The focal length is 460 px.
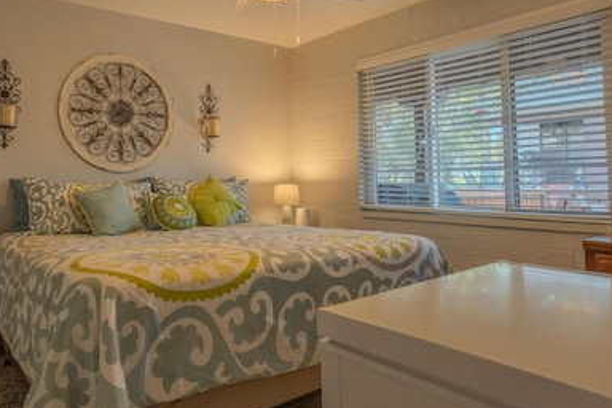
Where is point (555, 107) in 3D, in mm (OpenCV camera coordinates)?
(1501, -594, 2944)

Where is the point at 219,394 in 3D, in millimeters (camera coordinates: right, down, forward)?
(-347, 740, 1805)

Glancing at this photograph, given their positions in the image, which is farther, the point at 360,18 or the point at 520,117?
the point at 360,18

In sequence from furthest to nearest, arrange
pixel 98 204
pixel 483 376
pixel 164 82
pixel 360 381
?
pixel 164 82 > pixel 98 204 > pixel 360 381 > pixel 483 376

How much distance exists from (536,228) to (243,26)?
273 centimetres

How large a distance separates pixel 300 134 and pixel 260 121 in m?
0.42

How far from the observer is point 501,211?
323cm

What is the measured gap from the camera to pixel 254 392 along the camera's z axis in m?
1.92

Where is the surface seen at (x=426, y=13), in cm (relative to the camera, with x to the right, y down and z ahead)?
(88, -143, 348)

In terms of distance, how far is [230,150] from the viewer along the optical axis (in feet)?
13.6

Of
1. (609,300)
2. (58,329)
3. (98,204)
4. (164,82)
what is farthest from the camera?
(164,82)

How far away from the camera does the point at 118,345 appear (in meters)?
1.45

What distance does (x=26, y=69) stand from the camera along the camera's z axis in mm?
2996

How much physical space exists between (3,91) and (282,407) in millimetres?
2680

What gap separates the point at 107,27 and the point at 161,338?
2746mm

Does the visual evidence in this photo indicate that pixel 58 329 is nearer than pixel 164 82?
Yes

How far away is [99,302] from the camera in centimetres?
146

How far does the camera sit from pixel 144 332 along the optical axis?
1515mm

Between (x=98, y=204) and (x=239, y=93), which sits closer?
(x=98, y=204)

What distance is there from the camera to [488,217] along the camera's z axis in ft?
10.7

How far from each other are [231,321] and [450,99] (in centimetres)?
248

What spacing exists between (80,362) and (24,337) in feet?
2.13

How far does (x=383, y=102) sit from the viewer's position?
3.88 metres
